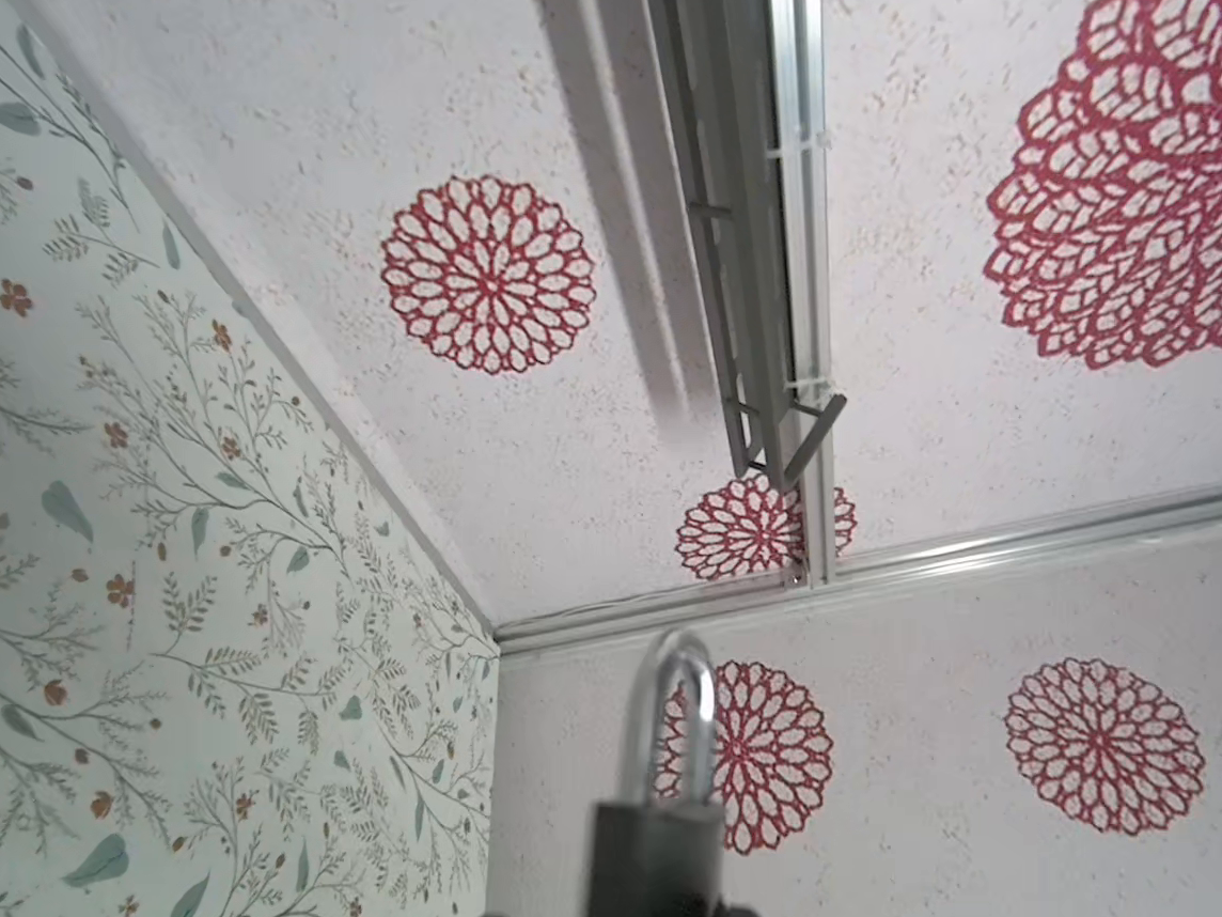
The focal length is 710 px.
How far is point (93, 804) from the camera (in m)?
0.34
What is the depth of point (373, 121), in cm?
48.8
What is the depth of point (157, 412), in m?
0.43
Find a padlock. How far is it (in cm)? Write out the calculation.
Location: (635, 851)
Edges: (591, 859), (719, 870)
Span in pixels = sqrt((719 - 591)**2 + (870 - 859)**2) = 128 px
Physical span ~ 1.7 cm
Distance from the camera = focal length * physical span / span in pixels = 710 * 1.7 / 128 = 9.4 cm
